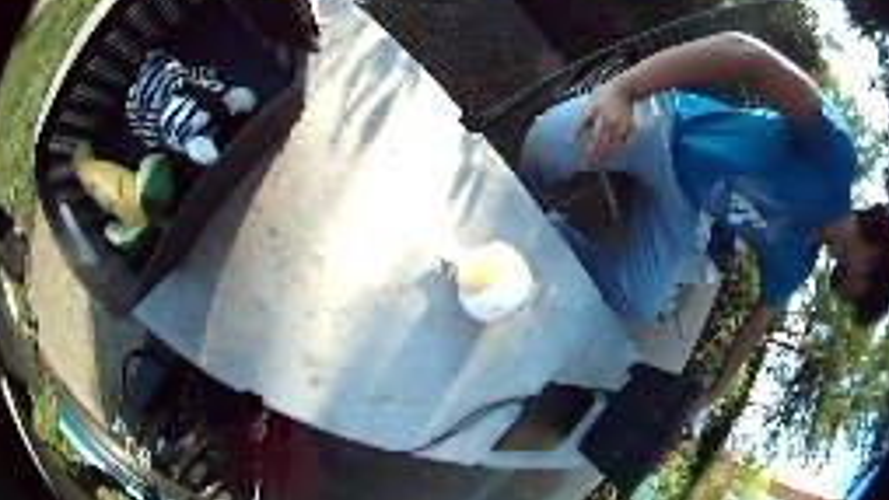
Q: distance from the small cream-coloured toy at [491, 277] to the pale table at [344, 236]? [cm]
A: 21.6 cm
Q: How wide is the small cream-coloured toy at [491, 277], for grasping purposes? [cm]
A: 10.4 cm
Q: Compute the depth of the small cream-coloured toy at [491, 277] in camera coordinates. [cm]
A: 36.9 cm
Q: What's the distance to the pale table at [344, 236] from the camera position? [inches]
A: 14.0 in
